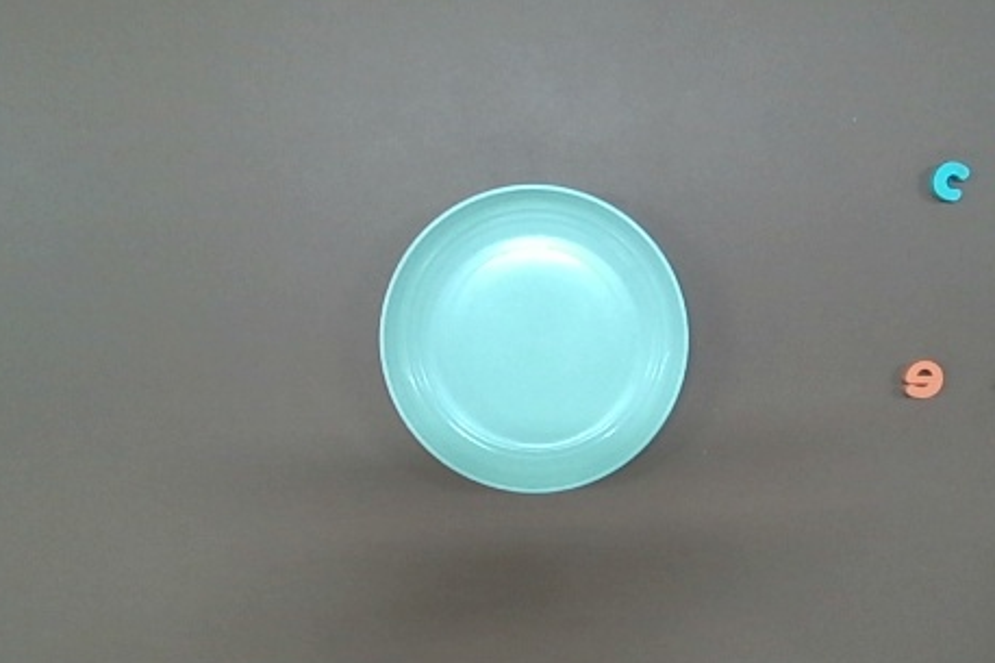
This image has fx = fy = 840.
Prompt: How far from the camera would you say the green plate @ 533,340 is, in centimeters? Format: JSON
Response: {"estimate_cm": 55.7}

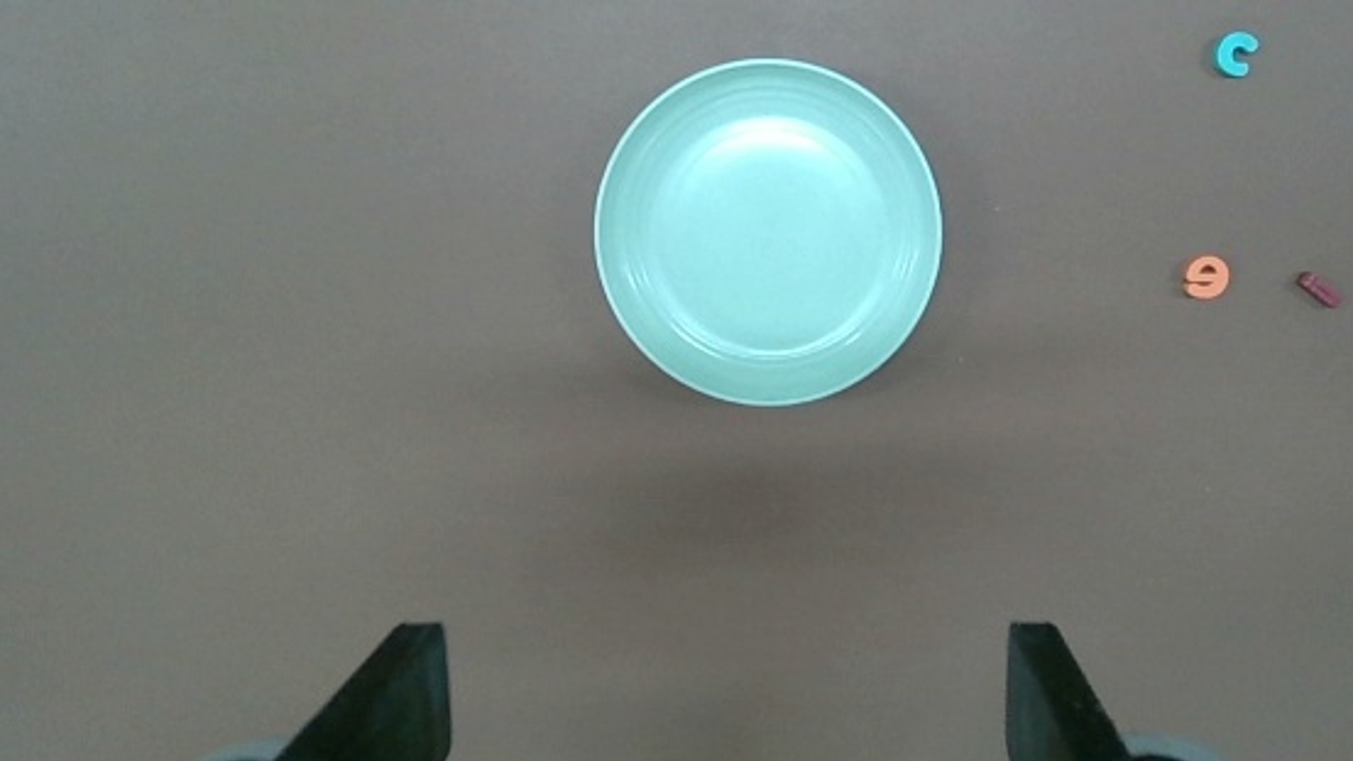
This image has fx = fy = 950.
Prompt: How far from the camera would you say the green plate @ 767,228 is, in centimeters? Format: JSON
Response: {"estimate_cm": 55.7}

